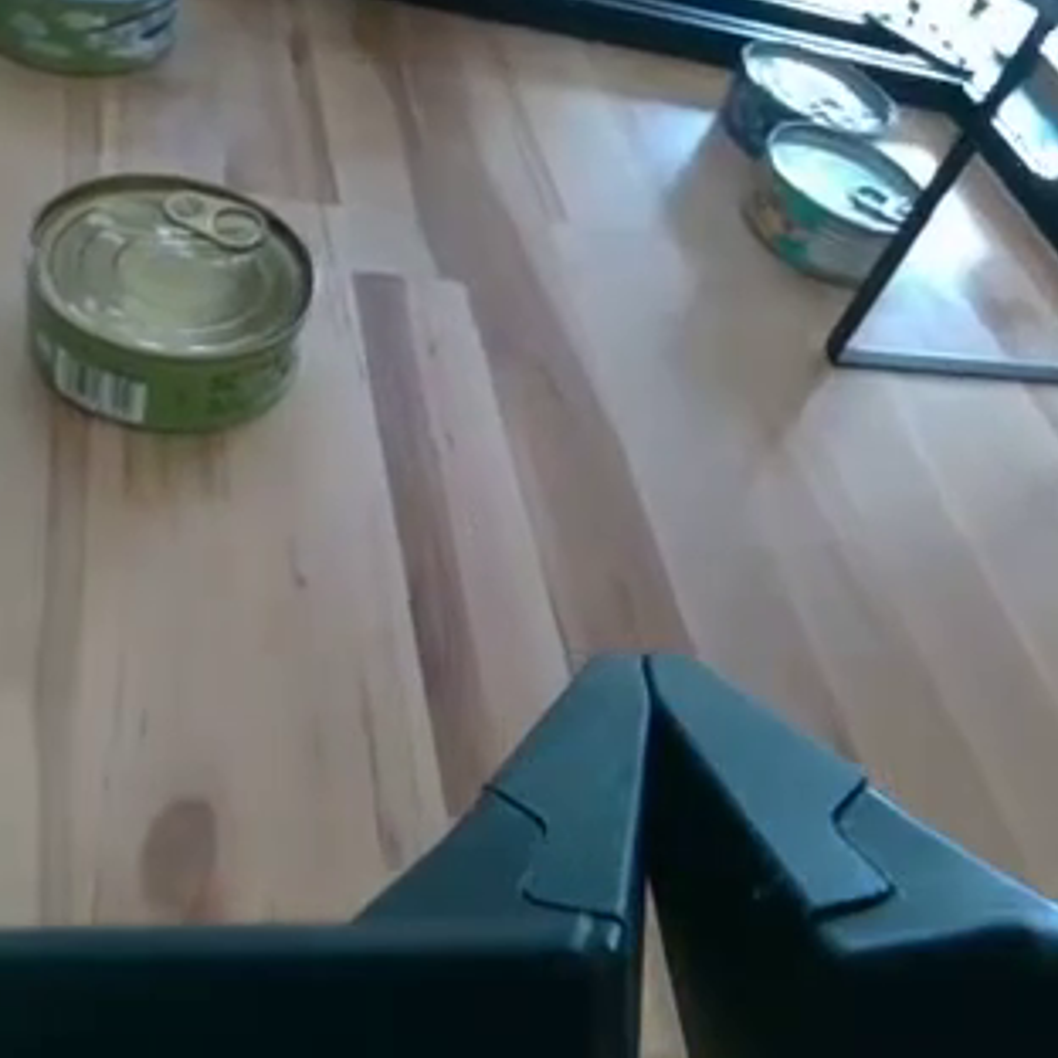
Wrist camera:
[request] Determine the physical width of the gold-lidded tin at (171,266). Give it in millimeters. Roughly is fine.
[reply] Close to 78 mm.
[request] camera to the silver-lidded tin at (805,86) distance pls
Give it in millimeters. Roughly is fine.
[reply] Somewhere near 569 mm.
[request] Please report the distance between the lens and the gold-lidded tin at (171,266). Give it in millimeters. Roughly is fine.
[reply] 339 mm or so.
